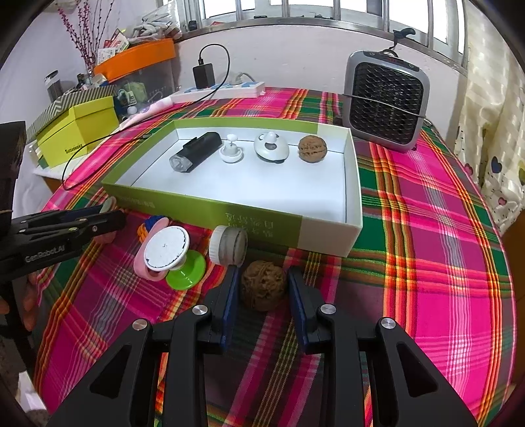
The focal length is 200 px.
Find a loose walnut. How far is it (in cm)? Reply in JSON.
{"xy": [262, 289], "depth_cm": 10.6}
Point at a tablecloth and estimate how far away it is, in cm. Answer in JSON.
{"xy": [427, 230], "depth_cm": 14.2}
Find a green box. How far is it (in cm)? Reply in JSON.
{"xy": [210, 210], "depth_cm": 13.6}
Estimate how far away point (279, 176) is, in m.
0.195
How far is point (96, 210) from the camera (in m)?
0.161
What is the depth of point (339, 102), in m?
0.367
